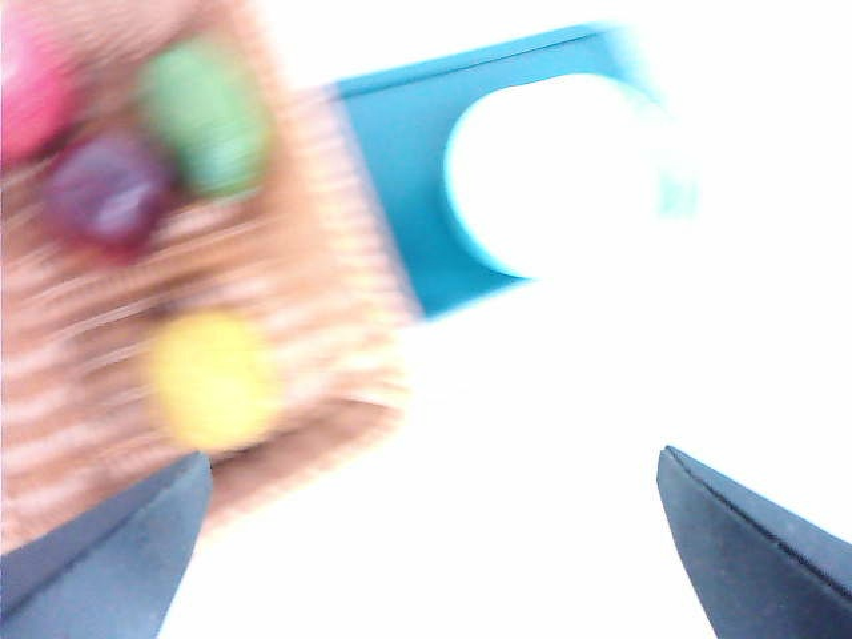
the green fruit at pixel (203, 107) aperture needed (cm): 5.1
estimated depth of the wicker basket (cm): 34.2
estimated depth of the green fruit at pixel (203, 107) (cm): 29.0
